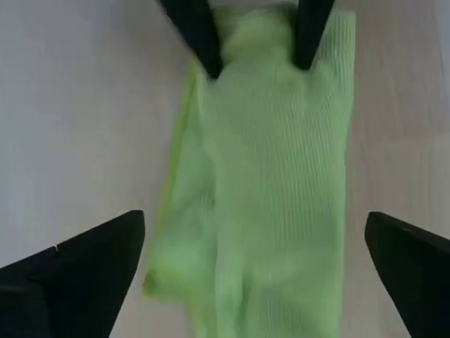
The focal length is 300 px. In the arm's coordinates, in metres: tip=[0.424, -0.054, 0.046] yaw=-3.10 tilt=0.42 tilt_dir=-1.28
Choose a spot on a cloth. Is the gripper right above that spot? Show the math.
Cloth: pixel (247, 253)
Spot straight below the gripper: (258, 218)
Offset right in the picture: about -0.006 m
Offset up in the picture: about -0.016 m
Picture right, in the arm's axes = (cos(yaw), sin(yaw)) = (cos(-3.10), sin(-3.10)) = (-0.999, -0.042)
Picture up, in the arm's axes = (-sin(yaw), cos(yaw)) = (0.042, -0.999)
Move = offset right * picture right + offset up * picture up = -0.006 * (-0.999, -0.042) + (-0.016) * (0.042, -0.999) = (0.005, 0.016) m
Target = tip + move = (0.424, -0.054) + (0.005, 0.016) = (0.429, -0.038) m
Length of the move = sqrt(0.005^2 + 0.016^2) = 0.017 m
Lined up (within 0.02 m)? 0.017 < 0.02, so yes
